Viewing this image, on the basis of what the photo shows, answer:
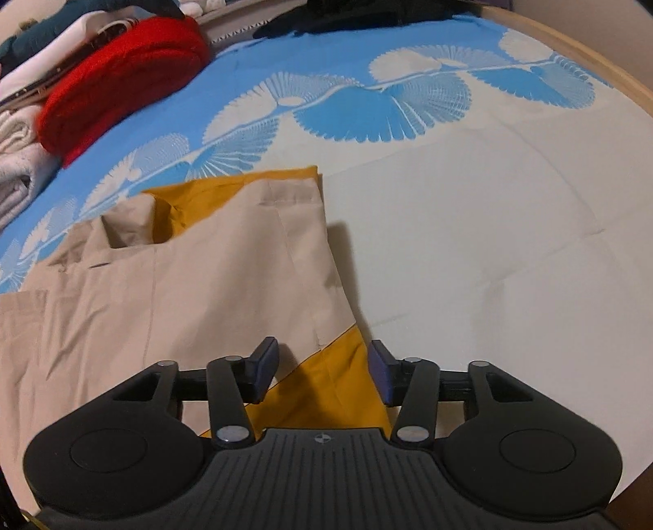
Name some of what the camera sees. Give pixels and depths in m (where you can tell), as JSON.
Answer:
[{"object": "garment", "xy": [196, 285]}, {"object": "yellow panel", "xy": [335, 383], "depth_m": 0.134}]

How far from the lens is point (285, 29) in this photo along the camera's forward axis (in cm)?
73.1

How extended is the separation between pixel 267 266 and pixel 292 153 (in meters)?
0.210

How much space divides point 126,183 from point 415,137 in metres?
0.461

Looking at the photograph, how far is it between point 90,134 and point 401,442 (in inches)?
41.15

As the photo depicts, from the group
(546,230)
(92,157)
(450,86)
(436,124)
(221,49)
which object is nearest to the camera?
(546,230)

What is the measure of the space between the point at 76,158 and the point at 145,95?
0.315 meters

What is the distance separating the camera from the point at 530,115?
27.8cm

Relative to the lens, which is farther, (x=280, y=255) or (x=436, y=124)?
(x=436, y=124)

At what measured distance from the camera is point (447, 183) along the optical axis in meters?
0.245

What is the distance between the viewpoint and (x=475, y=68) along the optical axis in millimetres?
367

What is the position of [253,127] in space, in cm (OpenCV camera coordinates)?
(-9.9, -20.7, 38.7)

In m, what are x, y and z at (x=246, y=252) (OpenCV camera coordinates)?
(-0.041, -0.011, 0.158)

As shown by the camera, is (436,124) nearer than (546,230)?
No

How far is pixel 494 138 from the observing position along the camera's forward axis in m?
0.266

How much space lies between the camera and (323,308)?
0.493ft

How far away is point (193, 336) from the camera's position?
0.461ft

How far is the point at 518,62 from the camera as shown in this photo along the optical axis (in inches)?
14.40
